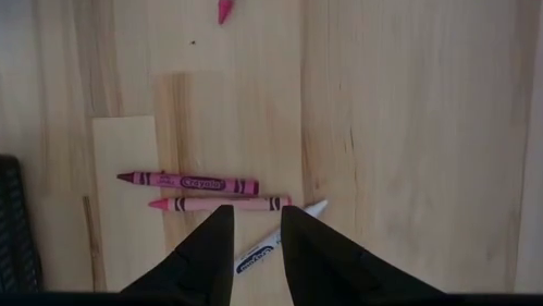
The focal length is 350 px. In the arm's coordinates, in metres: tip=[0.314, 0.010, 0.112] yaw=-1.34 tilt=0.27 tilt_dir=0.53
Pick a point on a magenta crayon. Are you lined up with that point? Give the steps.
Magenta crayon: pixel (231, 185)
Where the gripper would land: (264, 174)
Gap right in the image ≈ -0.021 m
Gap up in the image ≈ -0.006 m
Image right, in the arm's axes = (cos(yaw), sin(yaw)) = (cos(-1.34), sin(-1.34)) = (0.229, -0.973)
Image up, in the arm's axes = (-sin(yaw), cos(yaw)) = (0.973, 0.229)
Move = gap right × image right + gap up × image up = -0.021 × (0.229, -0.973) + (-0.006) × (0.973, 0.229) = (-0.011, 0.019) m
Goal = tip + move = (0.314, 0.010) + (-0.011, 0.019) = (0.303, 0.029) m
Length of the move = √((-0.011)² + 0.019²) = 0.022 m
Lined up (within 0.02 m)? 0.022 ≥ 0.02, so no
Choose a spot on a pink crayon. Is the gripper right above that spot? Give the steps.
Pink crayon: pixel (177, 203)
Where the gripper would land: (264, 174)
Gap right in the image ≈ -0.056 m
Gap up in the image ≈ -0.018 m
Image right, in the arm's axes = (cos(yaw), sin(yaw)) = (cos(-1.34), sin(-1.34)) = (0.229, -0.973)
Image up, in the arm's axes = (-sin(yaw), cos(yaw)) = (0.973, 0.229)
Move = gap right × image right + gap up × image up = -0.056 × (0.229, -0.973) + (-0.018) × (0.973, 0.229) = (-0.030, 0.050) m
Goal = tip + move = (0.314, 0.010) + (-0.030, 0.050) = (0.284, 0.060) m
Length of the move = √((-0.030)² + 0.050²) = 0.058 m
Lined up (within 0.02 m)? 0.058 ≥ 0.02, so no
